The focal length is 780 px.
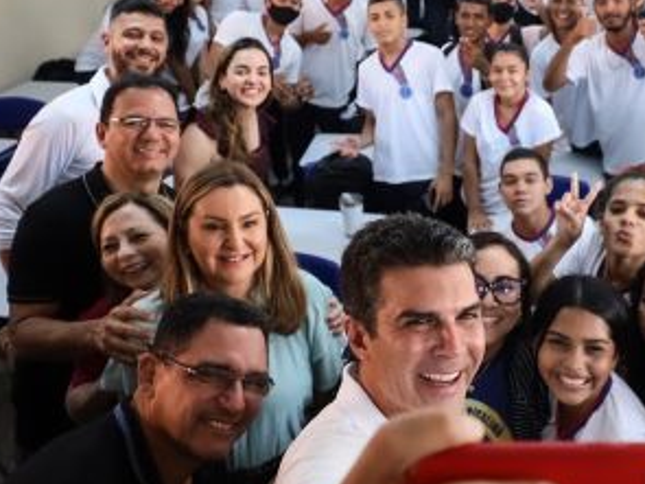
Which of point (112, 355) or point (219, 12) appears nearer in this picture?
point (112, 355)

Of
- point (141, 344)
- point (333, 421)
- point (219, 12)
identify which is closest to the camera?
point (333, 421)

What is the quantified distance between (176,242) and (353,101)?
390 centimetres

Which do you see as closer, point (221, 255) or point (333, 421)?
point (333, 421)

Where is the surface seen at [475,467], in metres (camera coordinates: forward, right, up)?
(0.68, 0.13, -0.19)

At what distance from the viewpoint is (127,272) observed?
7.73ft

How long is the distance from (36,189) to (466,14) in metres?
2.51

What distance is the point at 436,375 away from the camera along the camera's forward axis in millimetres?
1428

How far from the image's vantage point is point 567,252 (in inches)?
110

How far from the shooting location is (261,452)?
2184 millimetres

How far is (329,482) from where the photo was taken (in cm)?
131

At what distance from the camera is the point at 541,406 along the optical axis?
2.16 meters

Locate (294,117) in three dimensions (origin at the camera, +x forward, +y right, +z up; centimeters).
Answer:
(537, -17, 86)

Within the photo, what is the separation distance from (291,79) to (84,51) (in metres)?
2.69

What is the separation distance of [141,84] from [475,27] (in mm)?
2363

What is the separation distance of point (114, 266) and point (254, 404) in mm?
943

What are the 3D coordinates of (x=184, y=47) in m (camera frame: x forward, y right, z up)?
(5.62, -0.94, 1.39)

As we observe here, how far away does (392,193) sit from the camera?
437 cm

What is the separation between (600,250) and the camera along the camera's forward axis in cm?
276

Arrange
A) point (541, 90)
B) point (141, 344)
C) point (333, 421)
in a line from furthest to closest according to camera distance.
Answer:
1. point (541, 90)
2. point (141, 344)
3. point (333, 421)

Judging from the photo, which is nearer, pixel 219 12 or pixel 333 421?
pixel 333 421

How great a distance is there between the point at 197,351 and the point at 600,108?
354 cm

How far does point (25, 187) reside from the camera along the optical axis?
9.88 ft
